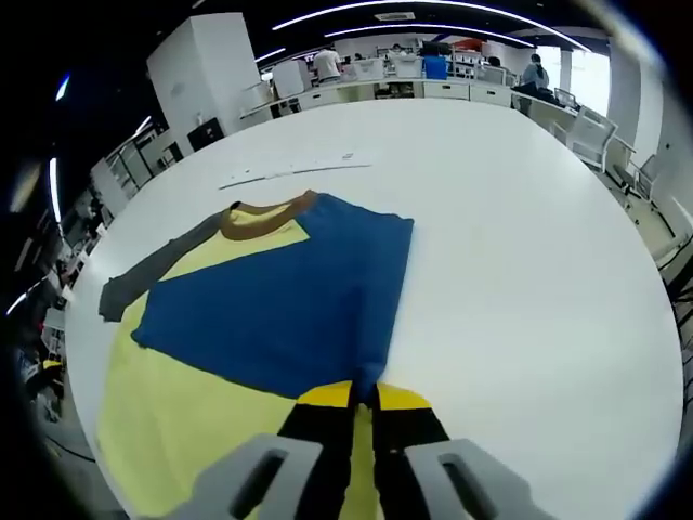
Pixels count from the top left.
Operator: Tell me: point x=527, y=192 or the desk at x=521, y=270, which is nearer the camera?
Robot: the desk at x=521, y=270
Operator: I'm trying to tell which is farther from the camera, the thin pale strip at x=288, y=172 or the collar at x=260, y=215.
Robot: the thin pale strip
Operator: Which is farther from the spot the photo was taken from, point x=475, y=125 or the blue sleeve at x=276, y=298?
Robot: point x=475, y=125
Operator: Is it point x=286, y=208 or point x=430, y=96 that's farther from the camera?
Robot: point x=430, y=96
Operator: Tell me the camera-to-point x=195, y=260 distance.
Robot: roughly 8.7 in
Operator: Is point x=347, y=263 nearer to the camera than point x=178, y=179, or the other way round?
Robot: point x=347, y=263
